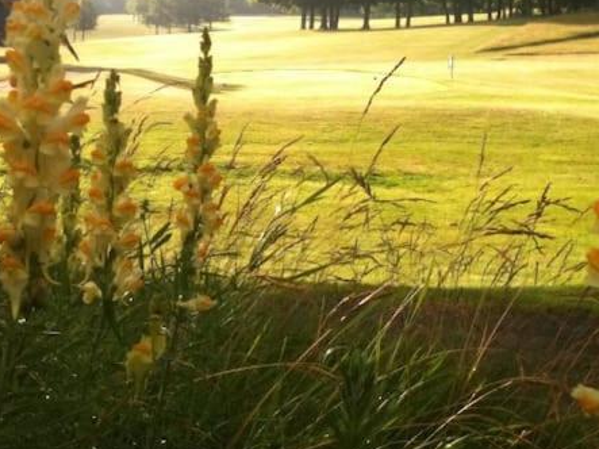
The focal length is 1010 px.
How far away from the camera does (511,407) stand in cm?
395

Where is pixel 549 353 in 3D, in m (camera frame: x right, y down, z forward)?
(1.30, 0.67, 5.36)

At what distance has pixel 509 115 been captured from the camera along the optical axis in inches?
961

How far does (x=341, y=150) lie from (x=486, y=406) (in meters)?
15.2

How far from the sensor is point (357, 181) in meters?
4.13

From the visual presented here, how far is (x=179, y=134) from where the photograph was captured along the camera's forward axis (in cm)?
2070

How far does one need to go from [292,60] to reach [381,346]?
51.2 m

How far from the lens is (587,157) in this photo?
1868cm

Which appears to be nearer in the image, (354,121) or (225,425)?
(225,425)

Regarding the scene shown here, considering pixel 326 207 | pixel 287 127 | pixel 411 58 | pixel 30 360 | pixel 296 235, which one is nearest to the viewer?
pixel 30 360

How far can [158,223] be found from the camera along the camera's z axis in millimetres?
11102

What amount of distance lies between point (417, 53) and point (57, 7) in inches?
2155

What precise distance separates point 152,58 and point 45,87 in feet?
171

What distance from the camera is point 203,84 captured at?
10.8ft

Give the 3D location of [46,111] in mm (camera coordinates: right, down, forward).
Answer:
(-457, -204, 1813)

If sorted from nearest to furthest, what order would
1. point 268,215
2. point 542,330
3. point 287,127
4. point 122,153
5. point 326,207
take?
point 122,153 < point 542,330 < point 268,215 < point 326,207 < point 287,127

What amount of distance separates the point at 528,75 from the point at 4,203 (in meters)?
35.1

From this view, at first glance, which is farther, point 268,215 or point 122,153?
point 268,215

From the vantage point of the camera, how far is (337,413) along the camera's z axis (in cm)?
250

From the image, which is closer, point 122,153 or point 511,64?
point 122,153

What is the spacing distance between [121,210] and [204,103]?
0.83 metres

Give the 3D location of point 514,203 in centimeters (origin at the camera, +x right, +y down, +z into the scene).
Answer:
(92, -9, 436)

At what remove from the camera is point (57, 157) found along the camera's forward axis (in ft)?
6.00
